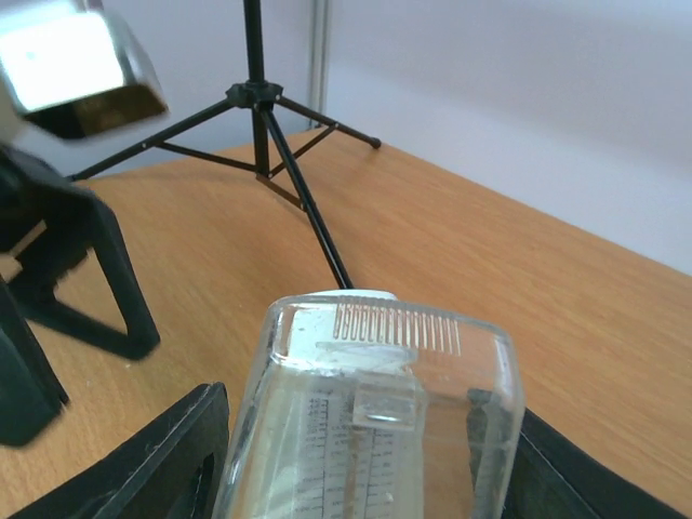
(1) quick check: pixel [657, 88] or pixel [381, 117] closer to cam?
Solution: pixel [657, 88]
(2) quick check: pixel [532, 252] or pixel [686, 337] closer to cam?
Solution: pixel [686, 337]
(3) quick check: pixel [545, 37] or pixel [609, 406] closer to cam?
Solution: pixel [609, 406]
(4) Taking depth into account, what's the distance between pixel [609, 406] and pixel [657, 88], in metres? Leave out the unit.
Solution: 0.371
(5) So how far away from us is pixel [639, 250] in this picture, in metres? Leave out the unit.
Solution: 0.556
(6) What distance is there between pixel [686, 337] and pixel [532, 252], in metres? Leave out the unit.
Solution: 0.179
